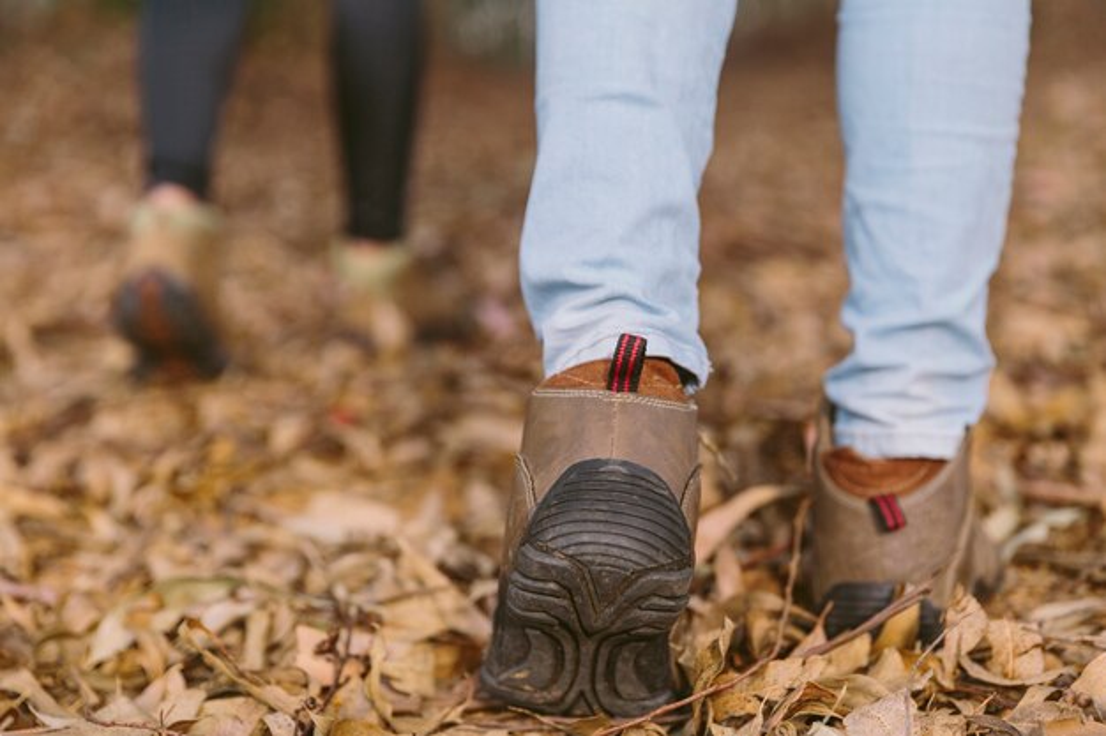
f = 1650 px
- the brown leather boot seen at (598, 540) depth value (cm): 78.4
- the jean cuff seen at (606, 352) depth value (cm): 83.4
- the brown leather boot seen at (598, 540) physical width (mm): 94
